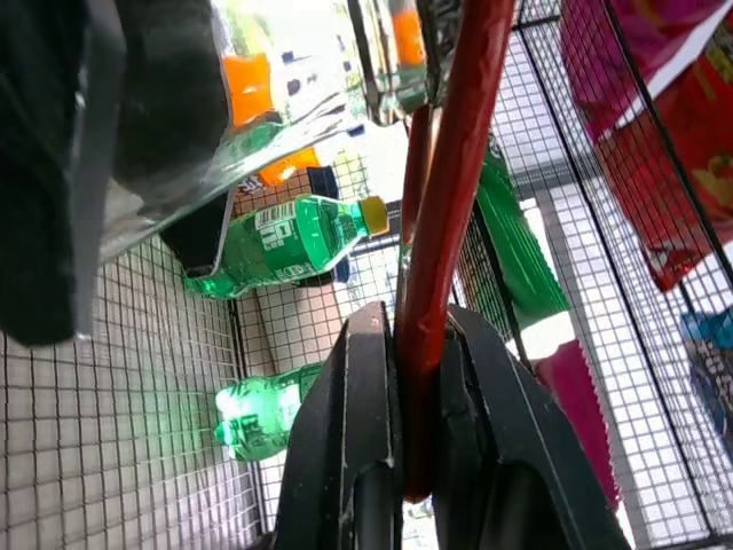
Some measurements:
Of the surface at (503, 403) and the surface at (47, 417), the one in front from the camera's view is the surface at (503, 403).
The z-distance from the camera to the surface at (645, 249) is 35.2 cm.
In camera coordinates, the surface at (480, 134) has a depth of 5.8 cm.
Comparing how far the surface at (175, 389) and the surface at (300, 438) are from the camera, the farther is the surface at (175, 389).
